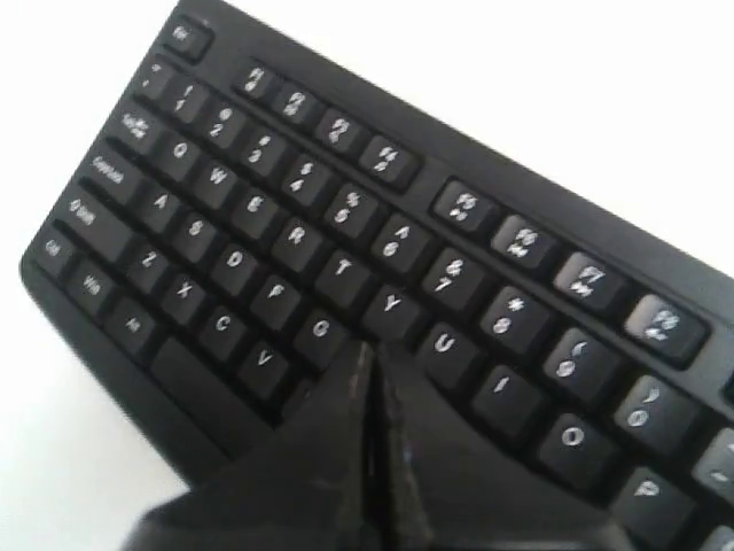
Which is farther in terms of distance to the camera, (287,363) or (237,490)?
(287,363)

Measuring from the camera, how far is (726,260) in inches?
6.10

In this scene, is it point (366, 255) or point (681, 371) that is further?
point (366, 255)

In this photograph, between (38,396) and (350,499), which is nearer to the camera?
(350,499)

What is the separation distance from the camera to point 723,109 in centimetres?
16.6

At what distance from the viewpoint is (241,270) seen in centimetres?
18.3

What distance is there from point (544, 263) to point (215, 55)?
137 millimetres

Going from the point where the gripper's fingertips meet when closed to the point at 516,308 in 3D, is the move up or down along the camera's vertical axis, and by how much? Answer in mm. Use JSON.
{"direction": "up", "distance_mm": 19}

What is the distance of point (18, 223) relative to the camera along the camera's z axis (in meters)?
0.241

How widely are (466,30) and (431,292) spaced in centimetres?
9.4

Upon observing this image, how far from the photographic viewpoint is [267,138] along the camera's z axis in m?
0.188

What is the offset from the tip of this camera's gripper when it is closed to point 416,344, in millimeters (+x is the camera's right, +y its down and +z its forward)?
(13, -8, 40)

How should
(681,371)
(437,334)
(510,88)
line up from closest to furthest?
(681,371)
(437,334)
(510,88)

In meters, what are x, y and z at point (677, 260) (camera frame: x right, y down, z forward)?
(0.078, 0.002, 0.143)

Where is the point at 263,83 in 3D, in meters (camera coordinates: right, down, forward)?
(-0.035, -0.058, 0.193)

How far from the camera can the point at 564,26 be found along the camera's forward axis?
184 mm

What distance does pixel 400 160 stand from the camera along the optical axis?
0.559 feet

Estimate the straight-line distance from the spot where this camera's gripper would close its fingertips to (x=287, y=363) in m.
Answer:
0.058

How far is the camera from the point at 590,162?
0.568 ft

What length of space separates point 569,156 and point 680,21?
0.053m

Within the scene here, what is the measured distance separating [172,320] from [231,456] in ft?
0.160

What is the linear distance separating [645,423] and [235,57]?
171 millimetres

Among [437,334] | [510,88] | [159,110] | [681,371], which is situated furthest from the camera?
[159,110]

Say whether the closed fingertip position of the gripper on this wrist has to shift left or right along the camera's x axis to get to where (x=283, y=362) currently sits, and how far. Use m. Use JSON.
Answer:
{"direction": "left", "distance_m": 0.027}

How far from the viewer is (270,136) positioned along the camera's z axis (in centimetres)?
18.8

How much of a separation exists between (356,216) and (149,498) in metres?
0.126

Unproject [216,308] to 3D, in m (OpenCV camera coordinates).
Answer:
(-0.049, 0.018, 0.185)
